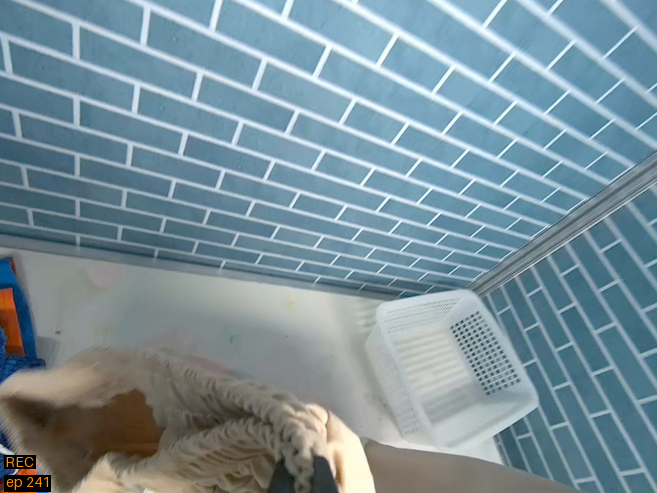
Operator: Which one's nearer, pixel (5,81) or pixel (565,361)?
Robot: pixel (5,81)
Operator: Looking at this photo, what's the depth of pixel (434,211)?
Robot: around 69.8cm
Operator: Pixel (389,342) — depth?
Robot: around 67.6cm
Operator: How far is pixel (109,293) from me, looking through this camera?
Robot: around 54.3cm
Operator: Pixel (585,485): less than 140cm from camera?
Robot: yes
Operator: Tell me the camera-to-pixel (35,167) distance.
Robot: around 42.8cm
